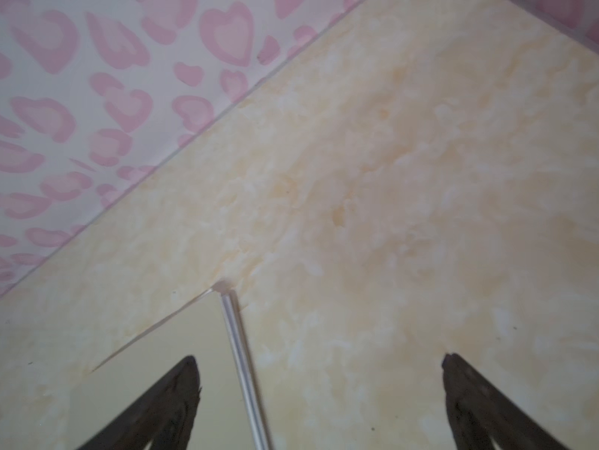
Question: Tell me the distance from the viewpoint to the point at x=301, y=392. Use a full sentence.
Answer: The distance from the camera to the point at x=301, y=392 is 209 millimeters.

Question: What's the depth of the point at x=476, y=26 in this frame? Use a full sentence.
Answer: Measured from the camera, the point at x=476, y=26 is 237 millimeters away.

Question: How far away does the point at x=243, y=429 sit from the point where this was shot? Use a full sentence.
Answer: The distance from the camera to the point at x=243, y=429 is 221 millimeters.

Question: Tell me the distance from the viewpoint to the point at x=133, y=318. Use a full sentence.
Answer: The distance from the camera to the point at x=133, y=318 comes out to 338 millimeters.

Question: Is it the point at x=283, y=285 or the point at x=556, y=391 that's closer to the camera? Use a full sentence.
Answer: The point at x=283, y=285 and the point at x=556, y=391 differ in depth, and the closer of them is the point at x=556, y=391.

Question: How much is the distance from the point at x=556, y=391 to the point at x=283, y=285? Use a full sentence.
Answer: The real-world distance between the point at x=556, y=391 and the point at x=283, y=285 is approximately 205 millimeters.

